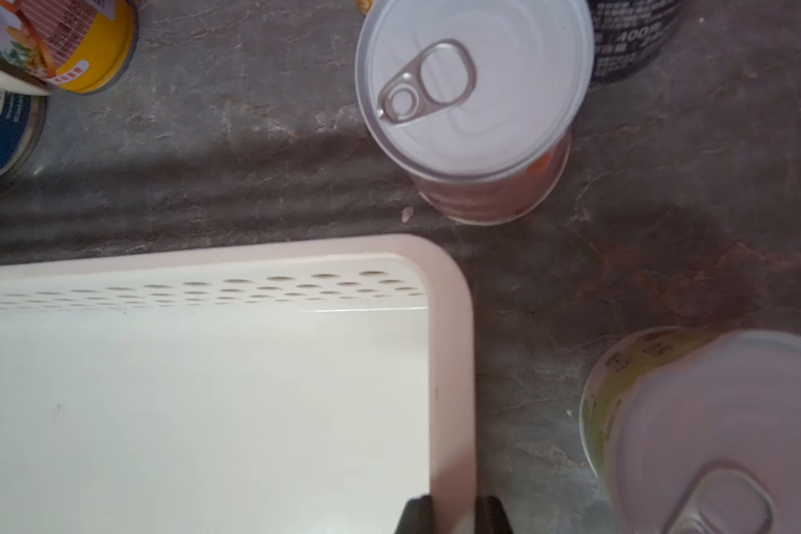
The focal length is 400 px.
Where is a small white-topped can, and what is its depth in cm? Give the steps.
Pixel: (476, 36)
Edges: (356, 87), (587, 87)
Size in pixels = 587 - 356 = 231 px
Physical size ≈ 7.4 cm
Distance = focal length * physical size / size in pixels = 400 * 7.4 / 231 = 12.8 cm
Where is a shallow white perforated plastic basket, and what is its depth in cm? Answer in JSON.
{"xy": [172, 429], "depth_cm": 19.9}
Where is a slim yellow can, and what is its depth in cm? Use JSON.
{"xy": [27, 4], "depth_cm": 18.3}
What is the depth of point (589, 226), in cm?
17.5
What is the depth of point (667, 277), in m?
0.168
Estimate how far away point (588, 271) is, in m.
0.174
